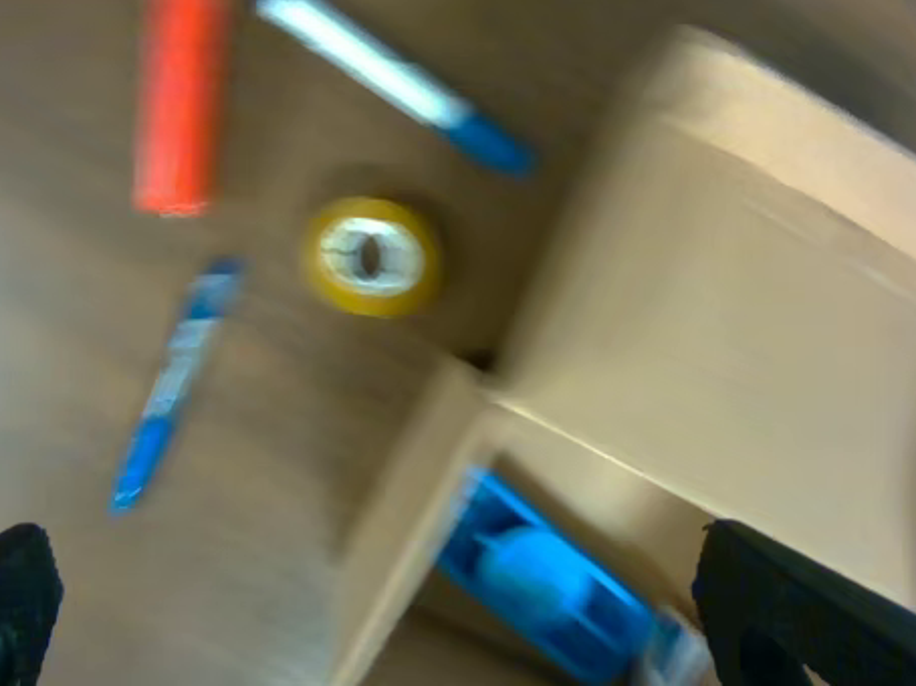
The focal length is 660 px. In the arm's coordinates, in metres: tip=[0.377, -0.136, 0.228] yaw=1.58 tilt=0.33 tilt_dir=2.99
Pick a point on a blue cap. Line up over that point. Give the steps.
Blue cap: at (481, 140)
Going straight down, the gripper lands at: (359, 327)
Error right in the image ≈ 0.057 m
Error up in the image ≈ 0.091 m
Image right, in the arm's axes = (cos(yaw), sin(yaw)) = (cos(1.58), sin(1.58)) = (-0.009, 1.000)
Image up, in the arm's axes = (-sin(yaw), cos(yaw)) = (-1.000, -0.009)
Move = error right × image right + error up × image up = 0.057 × (-0.009, 1.000) + 0.091 × (-1.000, -0.009) = (-0.092, 0.056) m
New position = tip + move = (0.377, -0.136) + (-0.092, 0.056) = (0.285, -0.080) m
Length of the move = √((-0.092)² + 0.056²) = 0.108 m
Lined up before the move (within 0.02 m)? 0.108 ≥ 0.02, so no
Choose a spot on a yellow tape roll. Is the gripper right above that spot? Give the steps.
Yellow tape roll: at (370, 245)
Going straight down, the gripper lands at: (359, 327)
Error right in the image ≈ 0.005 m
Error up in the image ≈ 0.042 m
Image right, in the arm's axes = (cos(yaw), sin(yaw)) = (cos(1.58), sin(1.58)) = (-0.009, 1.000)
Image up, in the arm's axes = (-sin(yaw), cos(yaw)) = (-1.000, -0.009)
Move = error right × image right + error up × image up = 0.005 × (-0.009, 1.000) + 0.042 × (-1.000, -0.009) = (-0.042, 0.005) m
New position = tip + move = (0.377, -0.136) + (-0.042, 0.005) = (0.335, -0.131) m
Length of the move = √((-0.042)² + 0.005²) = 0.042 m
Lined up (within 0.02 m)? 0.042 ≥ 0.02, so no
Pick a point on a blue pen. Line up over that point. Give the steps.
Blue pen: at (212, 295)
Going straight down, the gripper lands at: (359, 327)
Error right in the image ≈ -0.072 m
Error up in the image ≈ 0.017 m
Image right, in the arm's axes = (cos(yaw), sin(yaw)) = (cos(1.58), sin(1.58)) = (-0.009, 1.000)
Image up, in the arm's axes = (-sin(yaw), cos(yaw)) = (-1.000, -0.009)
Move = error right × image right + error up × image up = -0.072 × (-0.009, 1.000) + 0.017 × (-1.000, -0.009) = (-0.016, -0.072) m
New position = tip + move = (0.377, -0.136) + (-0.016, -0.072) = (0.361, -0.208) m
Length of the move = √((-0.016)² + (-0.072)²) = 0.074 m
Lined up before the move (within 0.02 m)? 0.074 ≥ 0.02, so no
